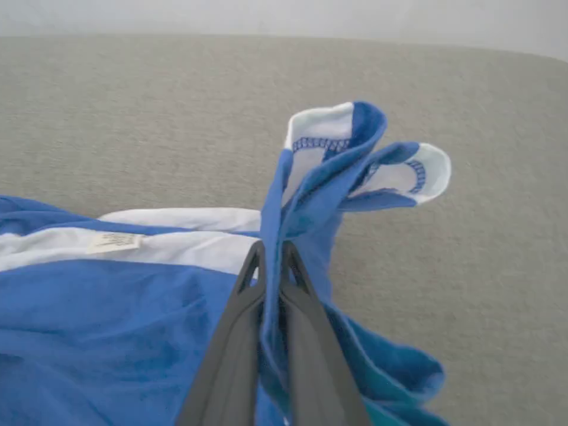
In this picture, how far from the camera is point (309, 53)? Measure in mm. Seen from the camera, point (309, 53) lies at a depth of 344 millimeters.
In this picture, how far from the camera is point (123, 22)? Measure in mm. Seen from the camera, point (123, 22) lies at a depth of 491 millimeters.
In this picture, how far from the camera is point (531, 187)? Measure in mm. Seen from the camera, point (531, 187) lies at a depth of 245 millimeters.
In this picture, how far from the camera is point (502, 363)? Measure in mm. Seen from the camera, point (502, 363) lies at a depth of 175 millimeters.
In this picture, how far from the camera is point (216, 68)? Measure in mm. Seen from the camera, point (216, 68) lies at a depth of 320 millimeters.
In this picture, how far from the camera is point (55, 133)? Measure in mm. Seen from the camera, point (55, 133) lies at a depth of 259 millimeters.
